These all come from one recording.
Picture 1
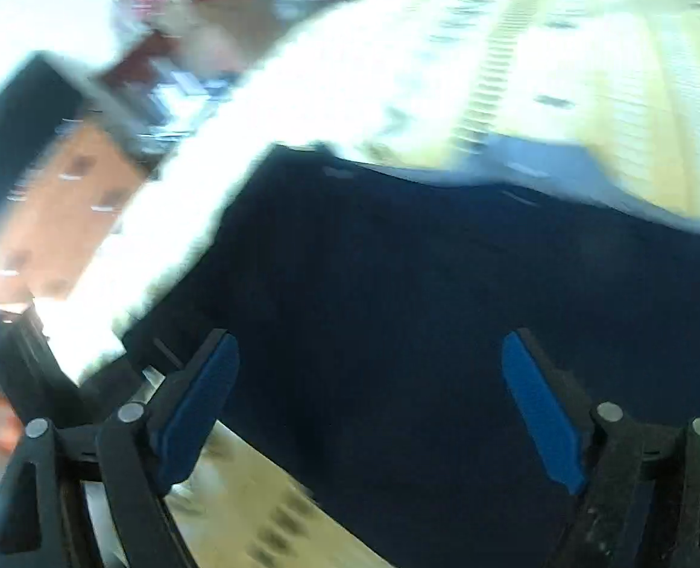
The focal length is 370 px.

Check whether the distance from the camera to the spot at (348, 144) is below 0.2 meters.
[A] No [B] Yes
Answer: A
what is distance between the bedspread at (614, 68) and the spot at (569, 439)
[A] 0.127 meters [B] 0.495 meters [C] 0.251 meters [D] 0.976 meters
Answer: B
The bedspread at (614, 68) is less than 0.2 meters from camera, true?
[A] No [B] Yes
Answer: A
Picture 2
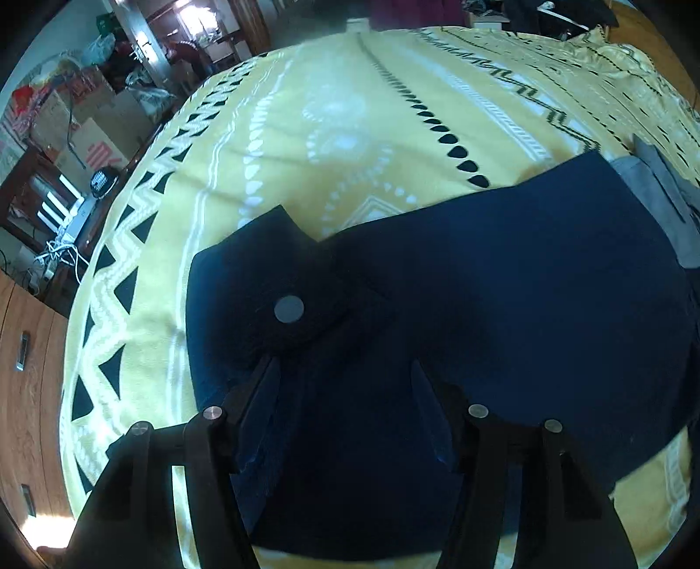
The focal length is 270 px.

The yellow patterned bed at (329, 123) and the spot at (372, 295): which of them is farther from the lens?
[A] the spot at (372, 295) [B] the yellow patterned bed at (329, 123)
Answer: B
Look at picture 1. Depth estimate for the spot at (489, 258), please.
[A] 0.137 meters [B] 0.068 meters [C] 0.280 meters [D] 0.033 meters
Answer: C
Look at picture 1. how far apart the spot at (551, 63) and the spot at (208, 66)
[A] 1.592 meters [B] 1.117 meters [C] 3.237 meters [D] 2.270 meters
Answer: A
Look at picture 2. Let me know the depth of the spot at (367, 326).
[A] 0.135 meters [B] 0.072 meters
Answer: A
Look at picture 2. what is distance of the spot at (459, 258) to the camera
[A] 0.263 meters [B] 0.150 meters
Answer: B
